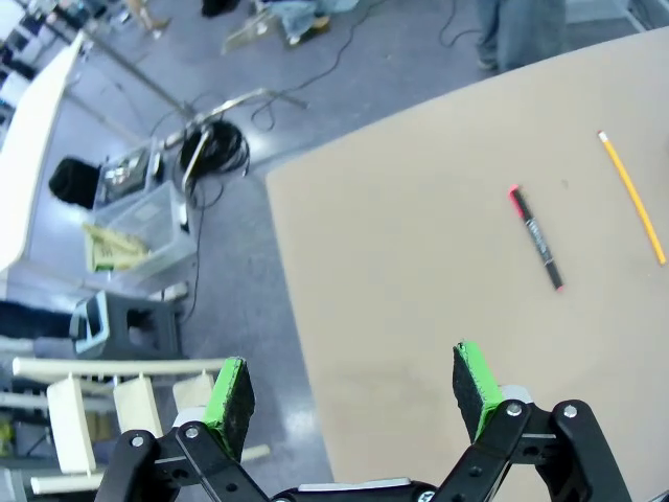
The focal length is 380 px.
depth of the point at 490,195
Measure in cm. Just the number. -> 42.6
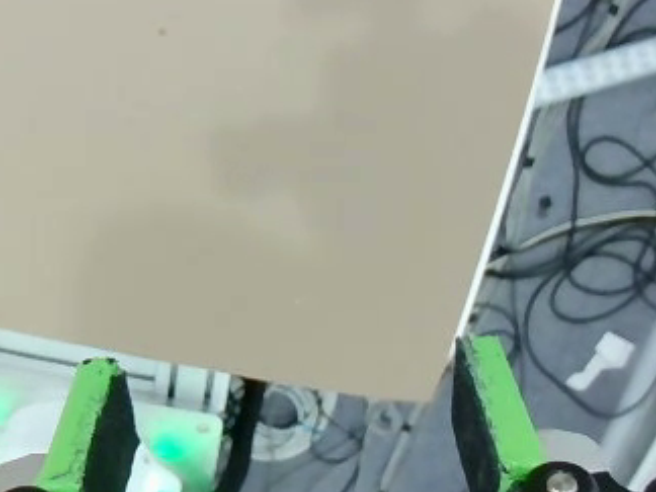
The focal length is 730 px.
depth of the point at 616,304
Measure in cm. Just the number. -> 130.0
